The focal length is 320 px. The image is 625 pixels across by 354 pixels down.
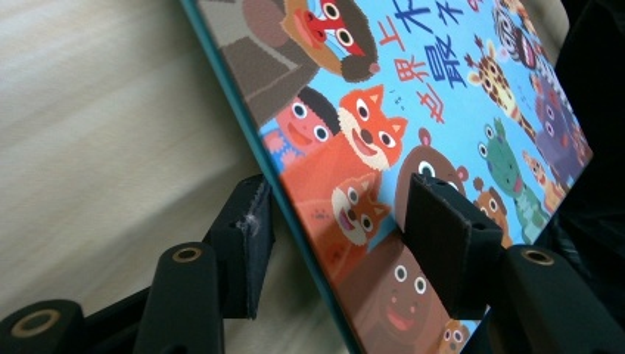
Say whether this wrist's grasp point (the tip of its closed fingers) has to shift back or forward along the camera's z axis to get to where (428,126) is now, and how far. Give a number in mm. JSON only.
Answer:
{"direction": "forward", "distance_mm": 36}

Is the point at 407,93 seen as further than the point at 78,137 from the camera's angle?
Yes

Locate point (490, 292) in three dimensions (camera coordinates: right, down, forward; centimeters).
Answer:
(4.0, 2.6, 7.2)

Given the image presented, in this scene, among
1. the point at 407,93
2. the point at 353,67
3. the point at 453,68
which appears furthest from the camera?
the point at 453,68

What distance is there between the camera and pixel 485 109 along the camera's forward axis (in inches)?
7.37

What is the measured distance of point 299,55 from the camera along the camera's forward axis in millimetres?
101

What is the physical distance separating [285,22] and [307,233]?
2.60 inches

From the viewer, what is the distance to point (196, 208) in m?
0.108

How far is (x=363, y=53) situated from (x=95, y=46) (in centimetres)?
9.5

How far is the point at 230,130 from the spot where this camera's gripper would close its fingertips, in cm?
4.9

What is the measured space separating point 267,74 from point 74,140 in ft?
0.197

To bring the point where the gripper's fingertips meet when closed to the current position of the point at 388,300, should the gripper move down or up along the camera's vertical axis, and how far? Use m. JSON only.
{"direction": "down", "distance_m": 0.031}

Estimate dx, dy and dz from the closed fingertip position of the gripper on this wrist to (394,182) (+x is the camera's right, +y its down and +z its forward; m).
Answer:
(0.020, -0.005, 0.004)

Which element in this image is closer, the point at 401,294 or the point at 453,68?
the point at 401,294

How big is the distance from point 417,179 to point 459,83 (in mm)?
112

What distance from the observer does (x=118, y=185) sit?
9.7 cm

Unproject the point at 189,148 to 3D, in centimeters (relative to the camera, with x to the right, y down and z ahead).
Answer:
(-4.2, -1.0, 11.1)

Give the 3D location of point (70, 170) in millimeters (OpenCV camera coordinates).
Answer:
(-69, -2, 91)

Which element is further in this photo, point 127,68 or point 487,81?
point 487,81

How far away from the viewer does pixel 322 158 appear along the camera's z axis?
0.096 meters

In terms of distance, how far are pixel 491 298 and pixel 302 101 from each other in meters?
0.071

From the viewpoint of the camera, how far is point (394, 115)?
0.130 m

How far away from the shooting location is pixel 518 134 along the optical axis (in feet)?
0.668

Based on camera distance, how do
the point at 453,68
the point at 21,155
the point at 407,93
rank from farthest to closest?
the point at 453,68 → the point at 407,93 → the point at 21,155

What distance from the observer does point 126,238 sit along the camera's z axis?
95 mm

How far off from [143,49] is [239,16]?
0.041 m

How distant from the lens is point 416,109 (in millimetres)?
145
